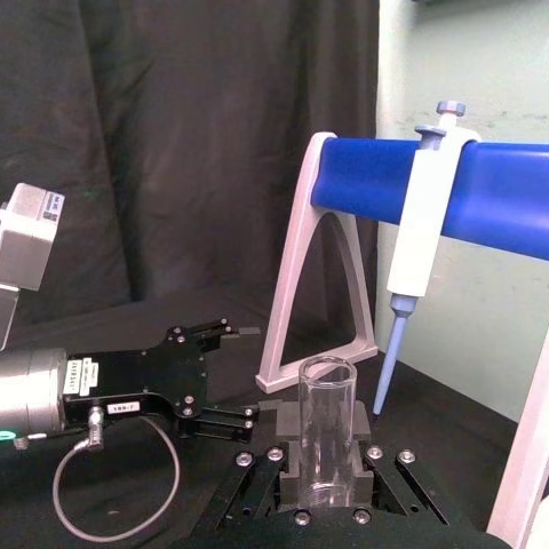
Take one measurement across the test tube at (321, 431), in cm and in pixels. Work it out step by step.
Actual size ~ 1.5 cm
Edge pixels: (301, 431), (351, 431)
Size in the image = 351 - 301 = 50 px
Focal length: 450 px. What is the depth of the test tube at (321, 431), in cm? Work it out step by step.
Distance = focal length * actual size / size in the image = 450 * 1.5 / 50 = 13.5 cm
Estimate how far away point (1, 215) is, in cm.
21.6
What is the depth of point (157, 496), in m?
0.366
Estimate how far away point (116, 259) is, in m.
0.714
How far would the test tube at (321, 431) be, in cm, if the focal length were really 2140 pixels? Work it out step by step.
Distance = focal length * actual size / size in the image = 2140 * 1.5 / 50 = 64.2 cm
